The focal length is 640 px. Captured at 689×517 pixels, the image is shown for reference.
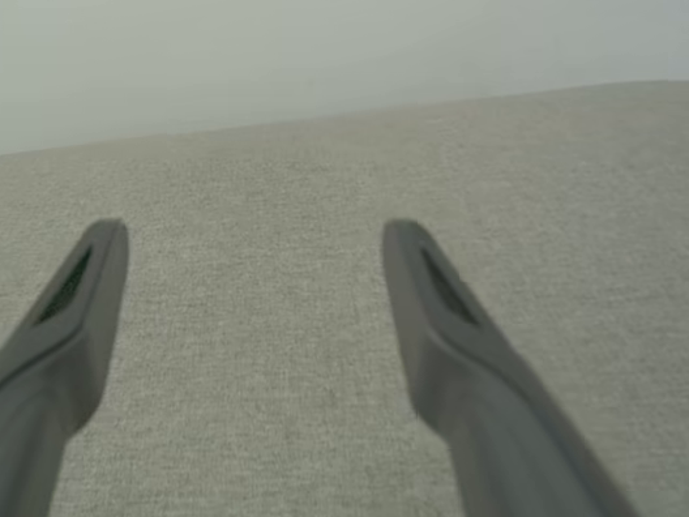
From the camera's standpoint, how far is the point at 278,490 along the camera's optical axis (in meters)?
0.222

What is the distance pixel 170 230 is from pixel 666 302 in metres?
0.237

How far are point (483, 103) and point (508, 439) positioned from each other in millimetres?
430

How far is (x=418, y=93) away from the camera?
0.633 meters

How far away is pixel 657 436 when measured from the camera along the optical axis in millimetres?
238

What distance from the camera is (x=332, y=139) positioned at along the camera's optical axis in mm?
430

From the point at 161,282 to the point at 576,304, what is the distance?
18.7 cm

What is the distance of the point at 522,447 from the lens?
7.5cm

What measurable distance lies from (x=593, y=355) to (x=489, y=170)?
0.141 m

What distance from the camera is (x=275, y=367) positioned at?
0.859ft

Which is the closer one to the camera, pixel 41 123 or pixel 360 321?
pixel 360 321

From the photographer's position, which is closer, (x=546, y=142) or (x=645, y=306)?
(x=645, y=306)

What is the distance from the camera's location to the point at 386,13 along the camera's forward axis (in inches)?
23.09

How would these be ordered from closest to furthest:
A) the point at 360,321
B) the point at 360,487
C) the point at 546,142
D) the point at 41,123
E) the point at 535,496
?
the point at 535,496
the point at 360,487
the point at 360,321
the point at 546,142
the point at 41,123

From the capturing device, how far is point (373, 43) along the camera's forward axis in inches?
23.67

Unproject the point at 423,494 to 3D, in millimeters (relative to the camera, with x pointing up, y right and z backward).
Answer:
(-77, 25, -222)

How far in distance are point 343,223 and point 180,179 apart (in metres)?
0.122

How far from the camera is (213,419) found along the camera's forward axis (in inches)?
9.54

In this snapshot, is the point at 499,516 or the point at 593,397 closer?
the point at 499,516

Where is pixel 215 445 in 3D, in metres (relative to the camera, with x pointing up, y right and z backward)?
(-0.068, -0.047, -0.235)

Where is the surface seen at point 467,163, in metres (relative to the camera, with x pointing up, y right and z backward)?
(0.056, 0.071, -0.385)

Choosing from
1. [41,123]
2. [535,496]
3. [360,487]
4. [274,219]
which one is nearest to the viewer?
[535,496]

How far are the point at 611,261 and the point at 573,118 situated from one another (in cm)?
15.8
